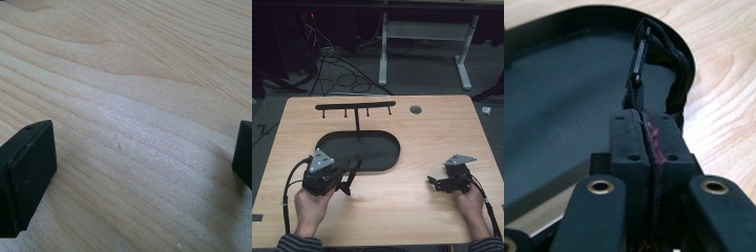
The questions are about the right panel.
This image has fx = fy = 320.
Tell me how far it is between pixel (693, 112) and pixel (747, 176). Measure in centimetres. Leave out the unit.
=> 7.1
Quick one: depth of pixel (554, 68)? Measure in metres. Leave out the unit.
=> 0.304
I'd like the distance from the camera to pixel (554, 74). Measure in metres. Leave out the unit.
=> 0.299
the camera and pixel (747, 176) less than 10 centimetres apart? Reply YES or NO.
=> NO
